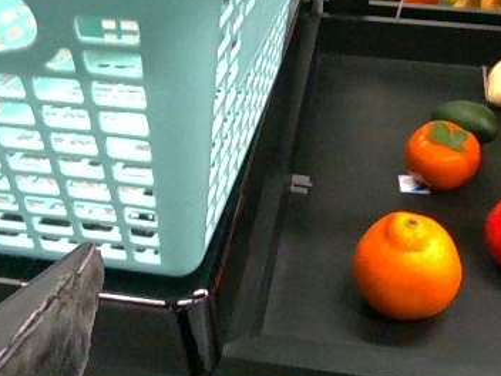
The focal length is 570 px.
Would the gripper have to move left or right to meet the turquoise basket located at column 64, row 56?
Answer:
left
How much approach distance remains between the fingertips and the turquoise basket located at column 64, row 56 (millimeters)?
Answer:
around 139 mm
